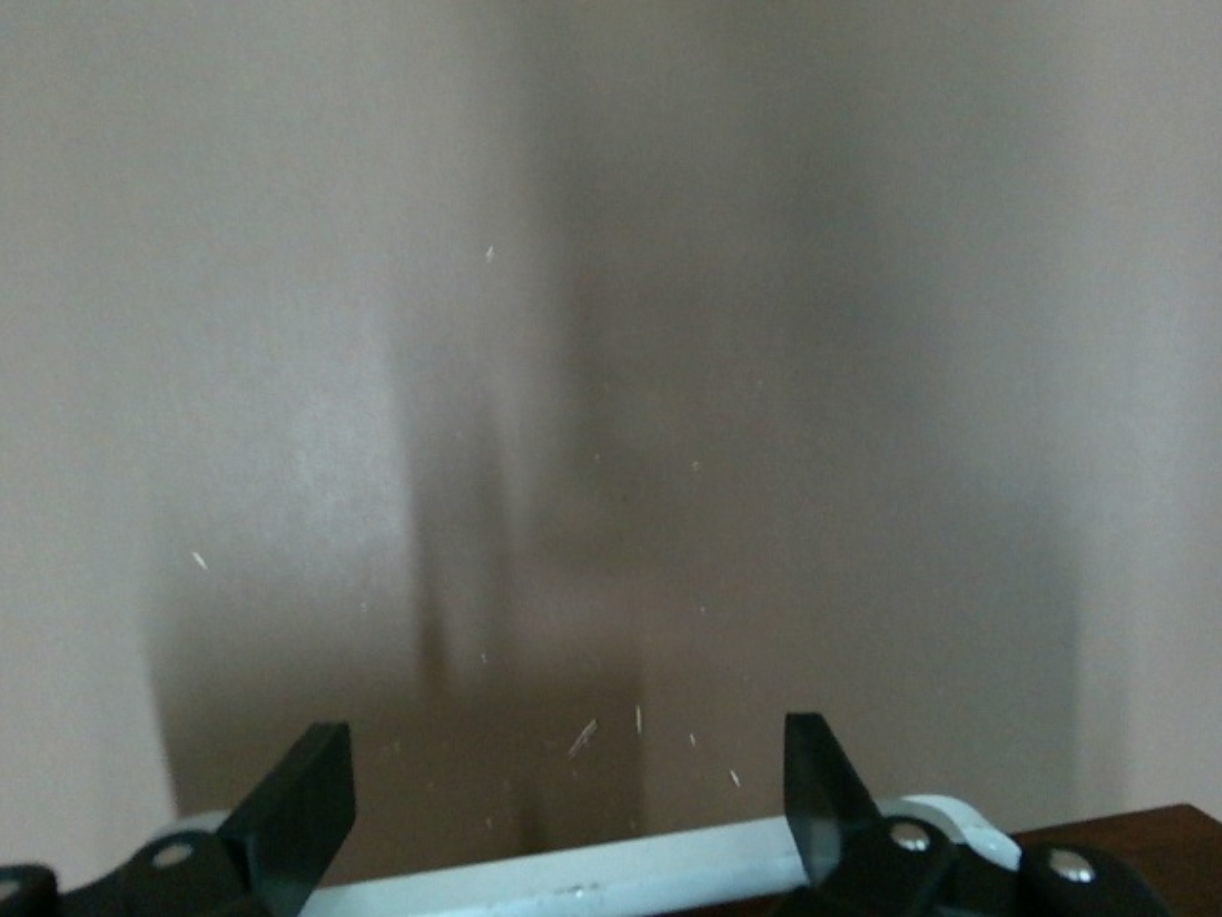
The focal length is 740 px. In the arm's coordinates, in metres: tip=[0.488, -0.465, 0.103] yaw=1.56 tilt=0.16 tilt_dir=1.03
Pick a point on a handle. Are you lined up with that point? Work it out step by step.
Handle: pixel (611, 870)
Going straight down, the gripper lands at: (548, 589)
Error right in the picture ≈ 0.005 m
Error up in the picture ≈ -0.007 m
Picture right, in the arm's axes = (cos(yaw), sin(yaw)) = (cos(1.56), sin(1.56)) = (0.011, 1.000)
Picture up, in the arm's axes = (-sin(yaw), cos(yaw)) = (-1.000, 0.011)
Move = error right · picture right + error up · picture up = 0.005 · (0.011, 1.000) + (-0.007) · (-1.000, 0.011) = (0.007, 0.005) m
New position = tip + move = (0.488, -0.465) + (0.007, 0.005) = (0.495, -0.460) m
Distance to move = √(0.007² + 0.005²) = 0.009 m
Lined up (within 0.02 m)? 0.009 < 0.02, so yes
